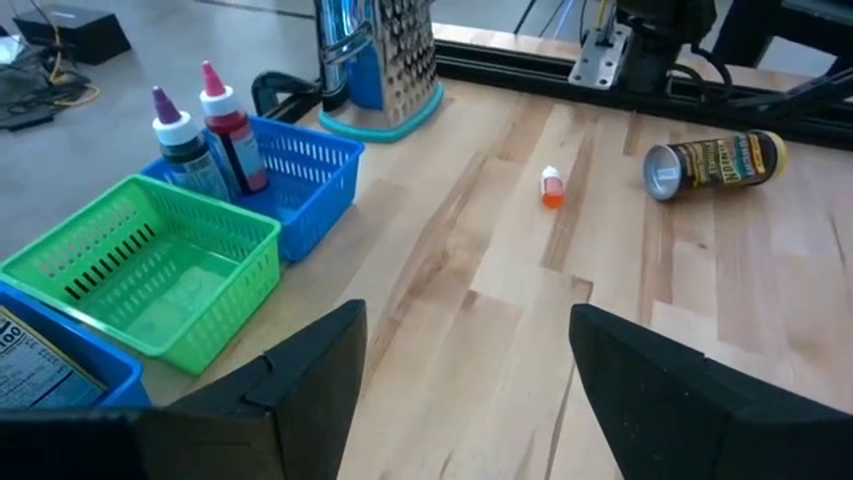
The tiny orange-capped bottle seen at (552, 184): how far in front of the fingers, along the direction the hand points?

roughly 0.290 m

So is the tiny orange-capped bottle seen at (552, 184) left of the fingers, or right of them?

right

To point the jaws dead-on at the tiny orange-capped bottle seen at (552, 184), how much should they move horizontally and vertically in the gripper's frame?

right by 0.099 m, down by 0.028 m

